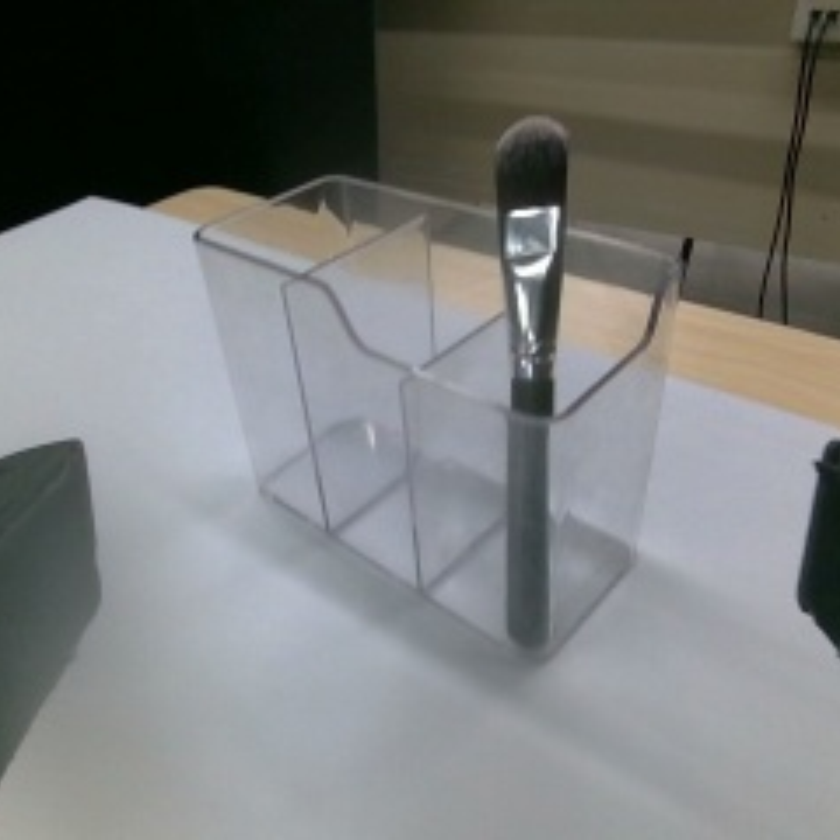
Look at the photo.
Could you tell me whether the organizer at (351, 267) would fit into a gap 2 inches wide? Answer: no
